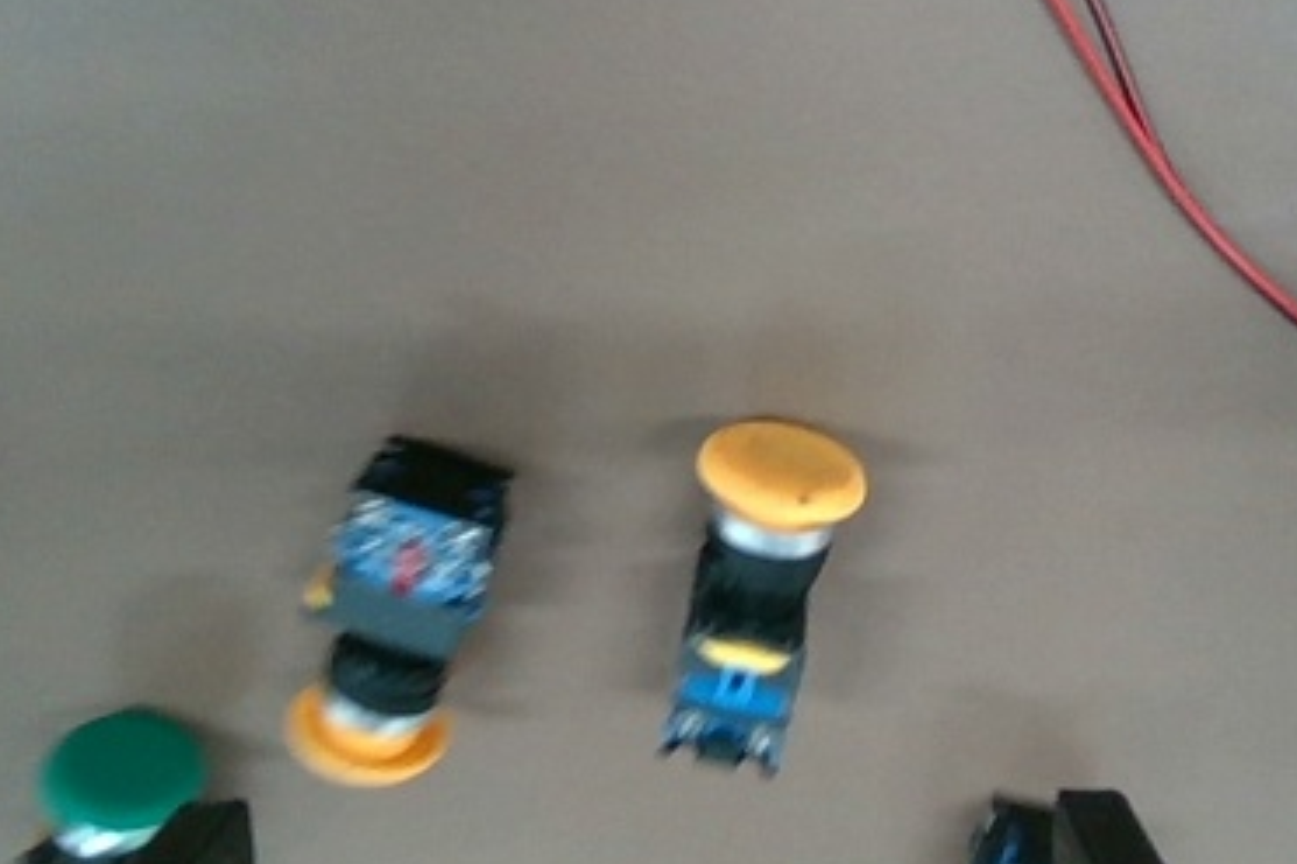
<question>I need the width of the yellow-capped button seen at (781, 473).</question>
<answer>About 38 mm</answer>
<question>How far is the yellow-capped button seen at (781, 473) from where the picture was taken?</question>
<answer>About 305 mm</answer>
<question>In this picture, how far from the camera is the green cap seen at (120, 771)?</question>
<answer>About 348 mm</answer>
